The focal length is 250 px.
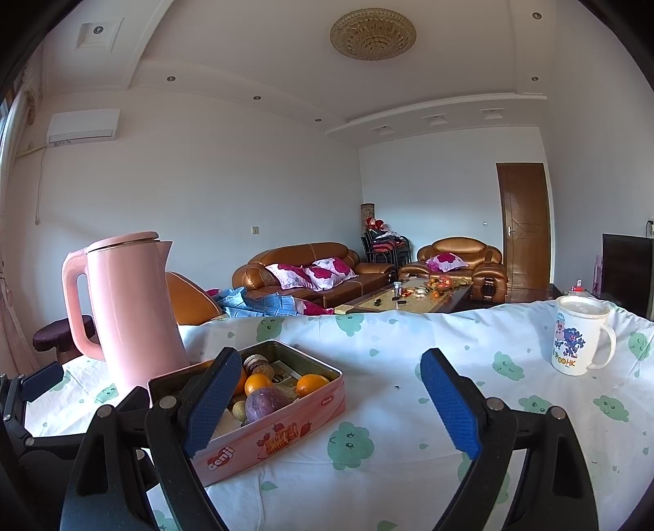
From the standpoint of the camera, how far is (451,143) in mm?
3490

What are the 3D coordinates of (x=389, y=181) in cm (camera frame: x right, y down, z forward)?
(110.7, -184.2, 431.0)

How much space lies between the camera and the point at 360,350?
0.359m

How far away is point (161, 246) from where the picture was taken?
11.41 inches

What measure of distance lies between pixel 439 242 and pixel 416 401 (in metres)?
3.866

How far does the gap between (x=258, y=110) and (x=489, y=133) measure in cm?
366.3

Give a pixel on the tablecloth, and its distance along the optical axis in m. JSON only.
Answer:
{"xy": [409, 343], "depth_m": 0.351}

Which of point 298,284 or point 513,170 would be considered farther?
point 513,170

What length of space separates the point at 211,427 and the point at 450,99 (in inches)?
157.05

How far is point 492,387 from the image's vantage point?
250mm

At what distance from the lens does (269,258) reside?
9.153 feet

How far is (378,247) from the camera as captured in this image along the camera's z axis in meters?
4.025

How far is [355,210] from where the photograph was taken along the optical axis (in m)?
4.446

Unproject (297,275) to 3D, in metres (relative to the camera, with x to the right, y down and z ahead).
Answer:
(-0.319, -0.056, 2.496)

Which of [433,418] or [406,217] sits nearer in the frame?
[433,418]

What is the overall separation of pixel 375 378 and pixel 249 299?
1291 millimetres

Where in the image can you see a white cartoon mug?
[578, 335]

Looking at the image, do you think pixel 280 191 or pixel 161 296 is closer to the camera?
pixel 161 296

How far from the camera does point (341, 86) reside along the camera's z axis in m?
2.502
